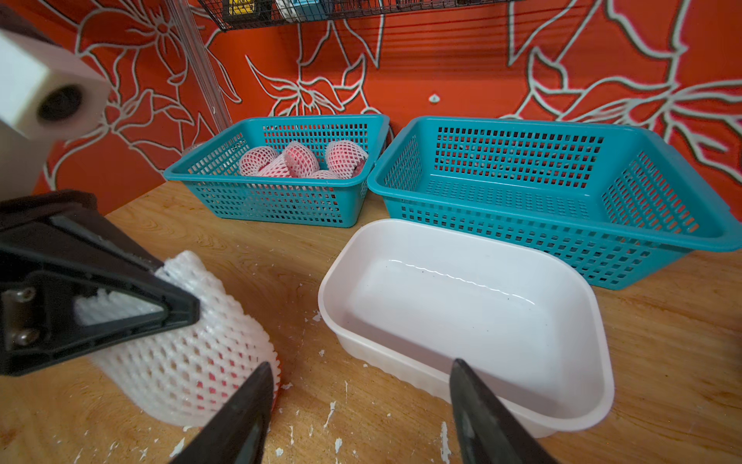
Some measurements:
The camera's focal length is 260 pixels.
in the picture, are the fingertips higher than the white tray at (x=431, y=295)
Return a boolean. False
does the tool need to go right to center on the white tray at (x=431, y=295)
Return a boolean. True
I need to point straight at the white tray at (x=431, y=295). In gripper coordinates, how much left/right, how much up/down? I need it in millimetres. 84 right; 130 down
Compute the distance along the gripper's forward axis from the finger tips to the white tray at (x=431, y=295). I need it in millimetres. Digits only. 193
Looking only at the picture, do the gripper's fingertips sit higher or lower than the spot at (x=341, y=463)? Higher
